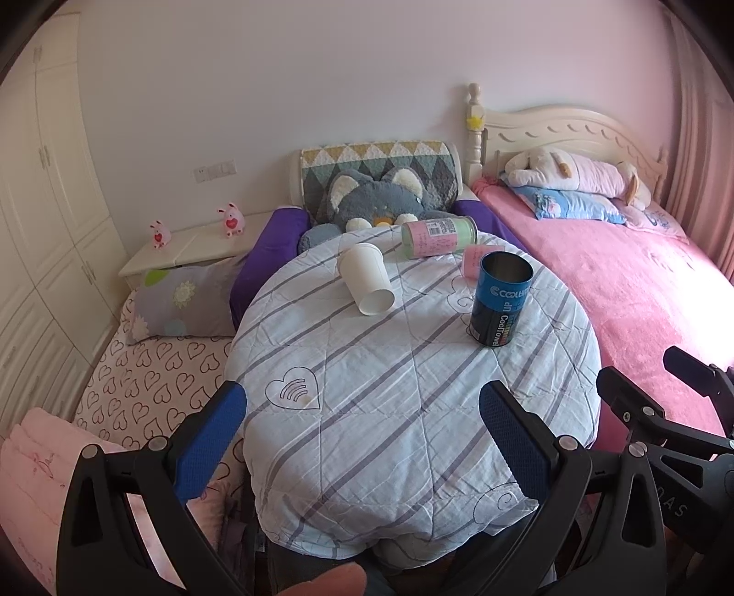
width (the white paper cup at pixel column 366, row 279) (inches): 2.4
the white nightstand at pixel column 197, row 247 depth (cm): 121.9
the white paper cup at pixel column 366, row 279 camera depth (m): 0.387
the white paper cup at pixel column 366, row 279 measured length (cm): 10.8
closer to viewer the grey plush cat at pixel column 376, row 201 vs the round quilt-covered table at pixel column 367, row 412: round quilt-covered table
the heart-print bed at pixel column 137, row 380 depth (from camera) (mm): 837
